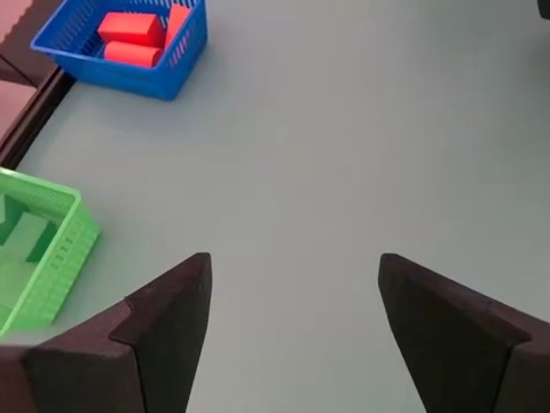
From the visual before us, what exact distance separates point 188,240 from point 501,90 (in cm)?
30.1

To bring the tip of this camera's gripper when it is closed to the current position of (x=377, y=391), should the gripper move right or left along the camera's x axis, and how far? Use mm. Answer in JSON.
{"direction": "right", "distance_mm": 63}

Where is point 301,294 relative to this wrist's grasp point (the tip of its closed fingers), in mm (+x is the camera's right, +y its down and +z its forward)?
(14, 47, 173)

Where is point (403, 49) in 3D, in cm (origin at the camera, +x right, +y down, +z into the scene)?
(12.4, -15.1, 36.1)

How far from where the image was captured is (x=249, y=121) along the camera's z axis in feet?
1.166

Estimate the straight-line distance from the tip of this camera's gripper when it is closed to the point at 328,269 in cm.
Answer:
18.4

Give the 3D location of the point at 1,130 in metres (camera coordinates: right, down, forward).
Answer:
(-1.228, -0.342, 1.610)

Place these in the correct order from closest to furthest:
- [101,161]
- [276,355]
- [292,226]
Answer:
[276,355]
[292,226]
[101,161]

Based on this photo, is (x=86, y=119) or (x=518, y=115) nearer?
(x=518, y=115)

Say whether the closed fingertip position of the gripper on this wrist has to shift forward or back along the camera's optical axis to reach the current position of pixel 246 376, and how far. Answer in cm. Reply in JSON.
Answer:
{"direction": "forward", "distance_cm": 15.5}

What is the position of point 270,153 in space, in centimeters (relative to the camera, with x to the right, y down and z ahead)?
(-0.4, -4.8, 33.8)

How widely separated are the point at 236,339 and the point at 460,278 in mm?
170

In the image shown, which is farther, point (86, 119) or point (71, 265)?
point (86, 119)

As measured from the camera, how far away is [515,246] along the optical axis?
0.276 meters

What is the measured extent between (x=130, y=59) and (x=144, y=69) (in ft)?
0.200

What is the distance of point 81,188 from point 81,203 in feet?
0.266

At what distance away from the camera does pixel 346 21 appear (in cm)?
38.7

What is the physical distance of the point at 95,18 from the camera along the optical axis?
413 mm

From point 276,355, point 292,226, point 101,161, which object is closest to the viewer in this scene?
point 276,355

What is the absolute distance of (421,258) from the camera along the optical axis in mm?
281

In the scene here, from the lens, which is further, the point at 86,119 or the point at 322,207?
the point at 86,119

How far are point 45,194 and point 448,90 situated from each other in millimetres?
360

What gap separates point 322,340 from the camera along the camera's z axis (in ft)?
0.879

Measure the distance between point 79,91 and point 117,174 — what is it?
127 millimetres

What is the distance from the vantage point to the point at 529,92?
0.324 meters

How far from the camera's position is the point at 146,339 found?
0.062 metres

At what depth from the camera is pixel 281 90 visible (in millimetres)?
365
